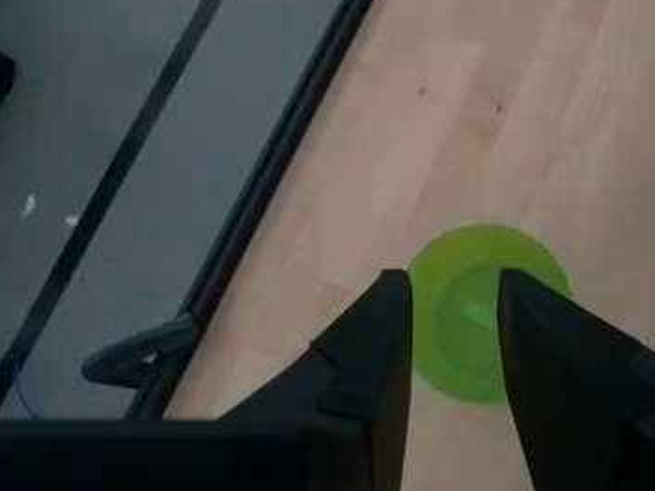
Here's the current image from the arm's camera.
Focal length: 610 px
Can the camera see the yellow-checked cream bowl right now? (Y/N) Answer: N
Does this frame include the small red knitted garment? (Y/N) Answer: N
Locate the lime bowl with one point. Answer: <480, 310>
